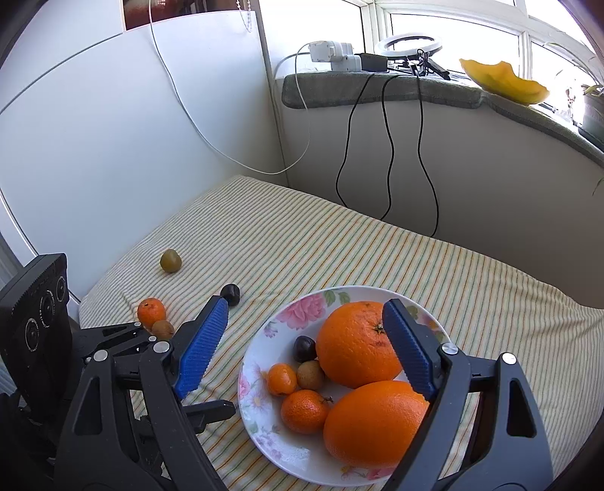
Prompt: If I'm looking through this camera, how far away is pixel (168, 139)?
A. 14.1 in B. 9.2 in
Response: A

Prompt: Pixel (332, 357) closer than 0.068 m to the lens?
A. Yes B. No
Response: B

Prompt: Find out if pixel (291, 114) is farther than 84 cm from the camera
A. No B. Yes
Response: A

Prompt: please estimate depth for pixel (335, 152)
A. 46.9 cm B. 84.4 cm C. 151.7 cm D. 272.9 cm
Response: A

